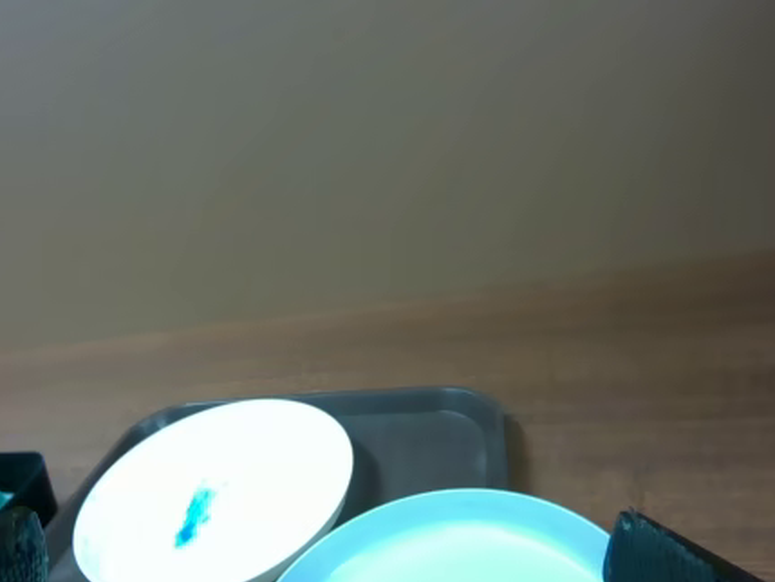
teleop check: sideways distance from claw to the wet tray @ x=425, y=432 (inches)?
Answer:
2.7 to the right
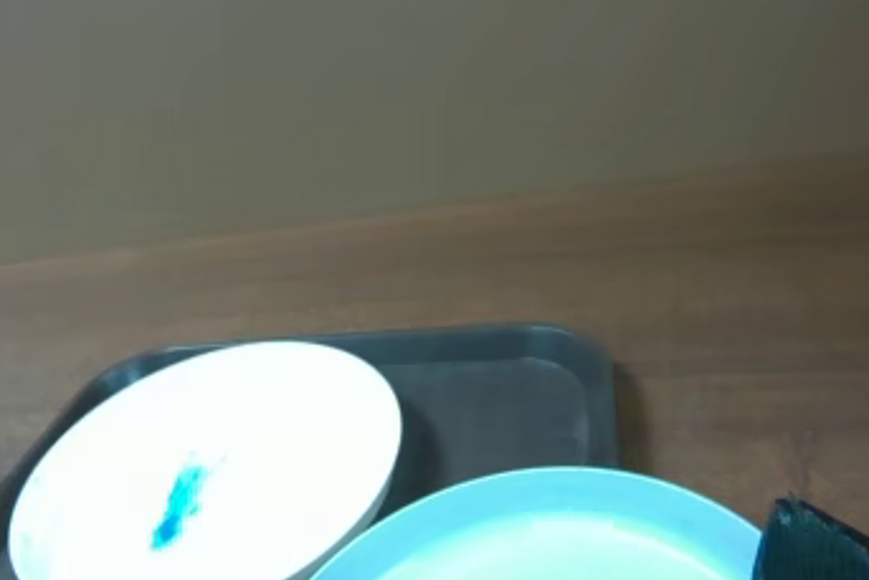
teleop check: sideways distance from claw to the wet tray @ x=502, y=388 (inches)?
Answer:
2.7 to the right
